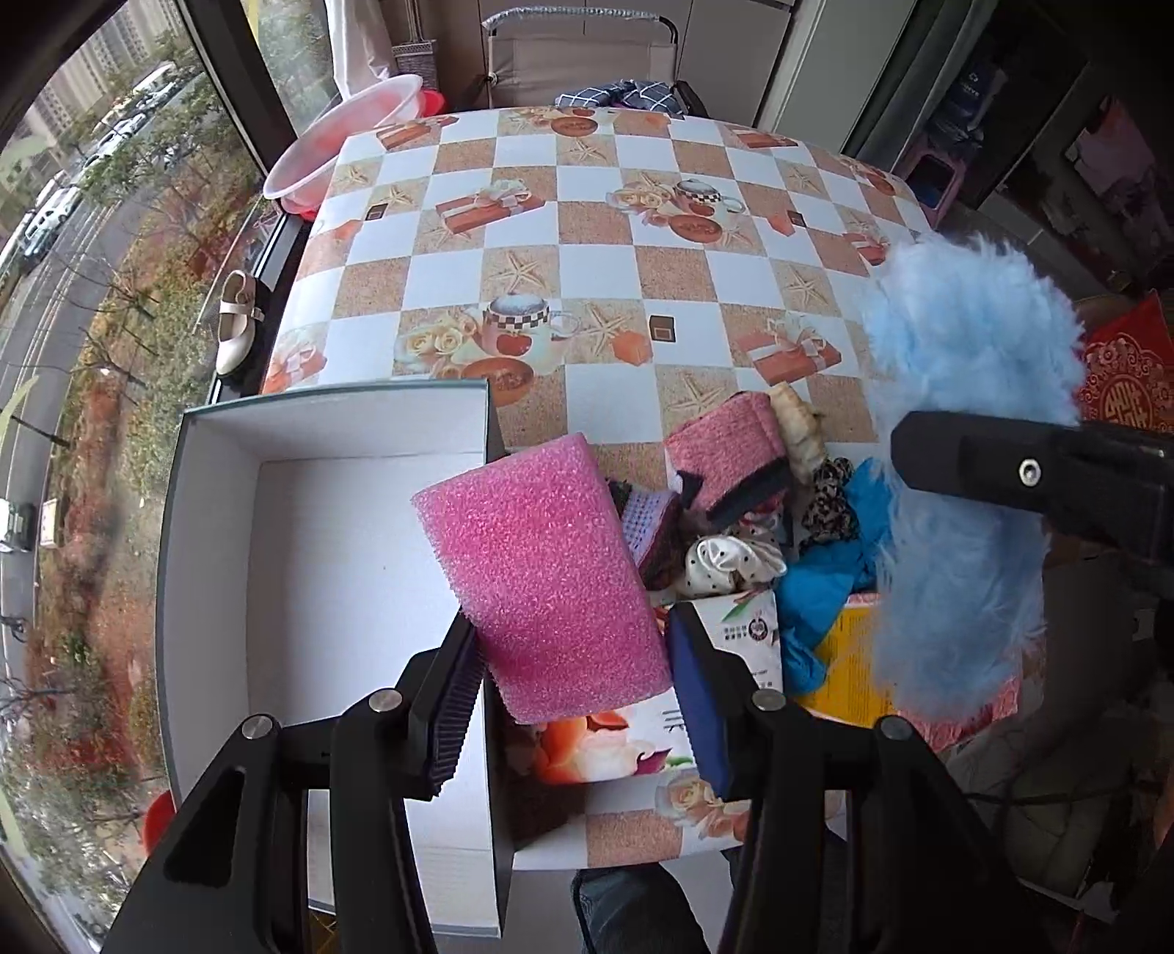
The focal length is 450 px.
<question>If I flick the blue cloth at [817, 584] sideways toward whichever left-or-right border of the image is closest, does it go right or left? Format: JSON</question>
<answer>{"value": "right"}</answer>
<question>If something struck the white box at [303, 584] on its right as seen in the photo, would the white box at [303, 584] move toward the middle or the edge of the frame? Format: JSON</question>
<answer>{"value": "the edge"}</answer>
